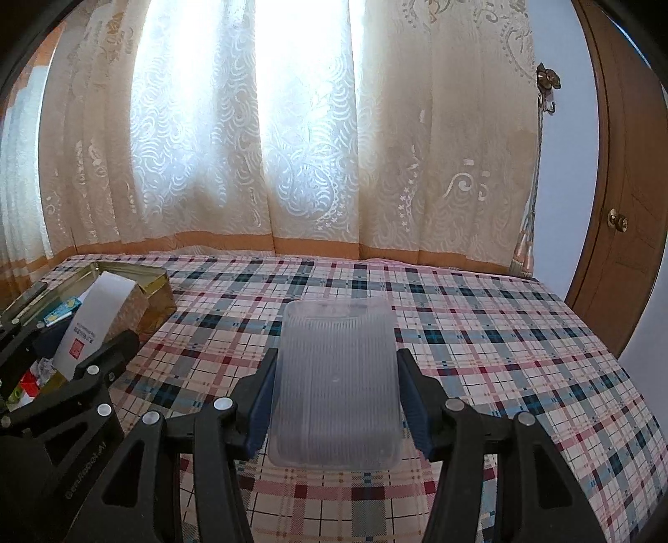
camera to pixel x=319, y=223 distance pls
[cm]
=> ~40.4 centimetres
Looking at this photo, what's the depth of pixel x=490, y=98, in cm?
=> ~26.6 centimetres
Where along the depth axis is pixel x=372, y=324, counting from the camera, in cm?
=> ~11.7 centimetres
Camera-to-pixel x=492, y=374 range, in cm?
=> ~21.3 centimetres
